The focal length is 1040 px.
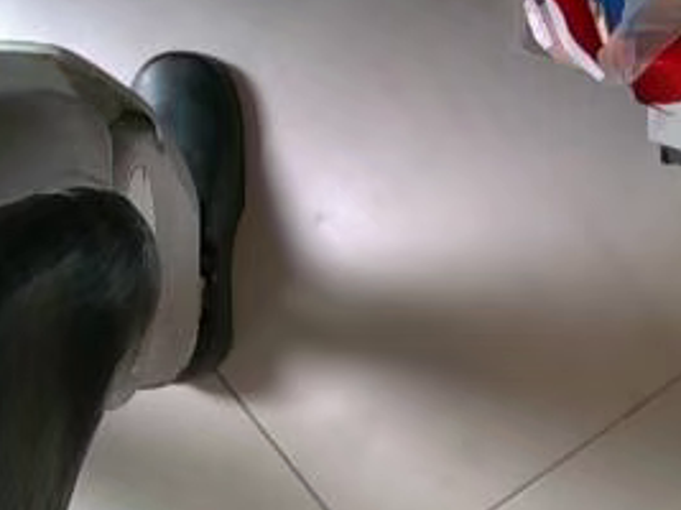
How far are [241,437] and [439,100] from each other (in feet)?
0.81

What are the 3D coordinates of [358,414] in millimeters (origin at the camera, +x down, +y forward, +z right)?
(101, 671, 12)

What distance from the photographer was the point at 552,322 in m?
0.67

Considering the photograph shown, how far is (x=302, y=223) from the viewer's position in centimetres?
65.1

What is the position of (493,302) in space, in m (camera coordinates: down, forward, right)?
(0.029, 0.665, 0.098)

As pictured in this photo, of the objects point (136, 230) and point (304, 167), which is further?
point (304, 167)

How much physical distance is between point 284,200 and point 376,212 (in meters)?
0.06

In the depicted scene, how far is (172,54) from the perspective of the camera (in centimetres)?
62.3

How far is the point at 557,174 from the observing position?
25.57 inches

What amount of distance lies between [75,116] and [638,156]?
46.4 cm

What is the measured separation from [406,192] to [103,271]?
1.831ft

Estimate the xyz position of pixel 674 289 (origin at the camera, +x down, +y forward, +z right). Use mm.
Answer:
(21, 661, 215)

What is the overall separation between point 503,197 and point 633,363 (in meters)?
0.14

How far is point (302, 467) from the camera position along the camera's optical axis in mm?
676

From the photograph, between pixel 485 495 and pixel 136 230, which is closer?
pixel 136 230

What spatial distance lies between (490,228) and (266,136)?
0.499 ft

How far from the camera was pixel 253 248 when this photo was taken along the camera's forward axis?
0.66 meters

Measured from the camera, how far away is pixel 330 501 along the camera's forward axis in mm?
681

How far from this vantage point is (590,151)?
2.154 feet

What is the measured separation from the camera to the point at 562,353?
0.67m
